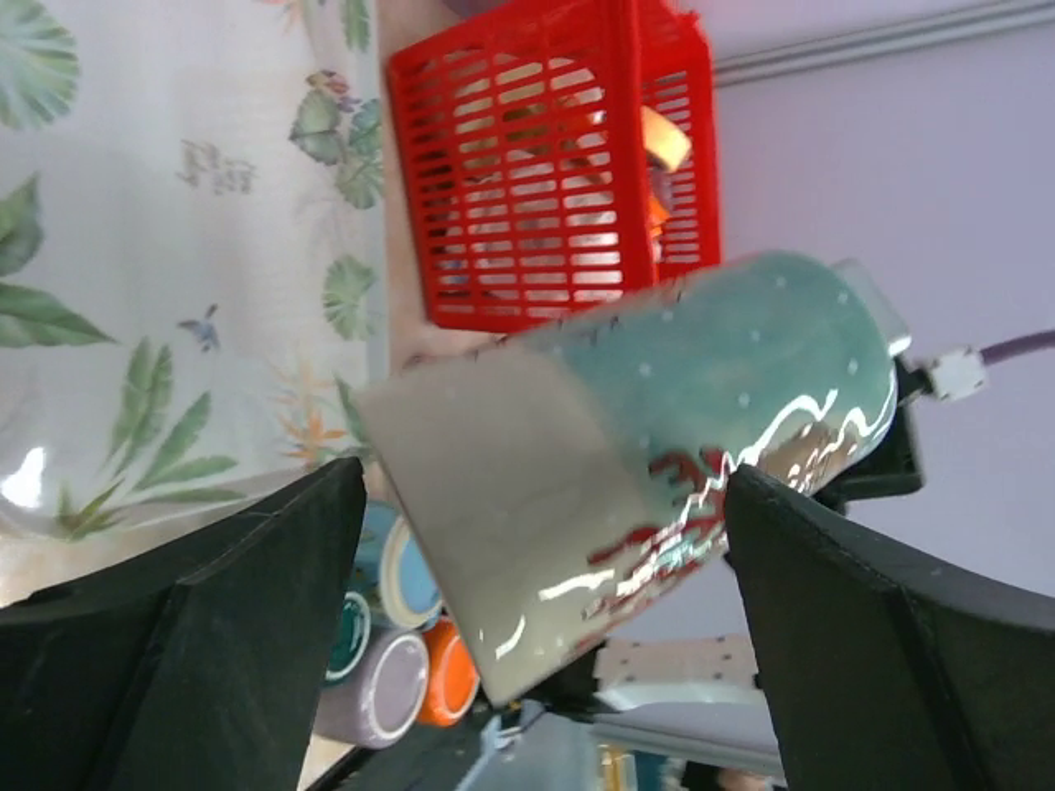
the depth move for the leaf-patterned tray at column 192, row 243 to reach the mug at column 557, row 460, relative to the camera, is closer
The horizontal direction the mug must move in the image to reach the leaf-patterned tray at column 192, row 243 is left.
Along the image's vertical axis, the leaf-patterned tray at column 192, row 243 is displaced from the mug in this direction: up.
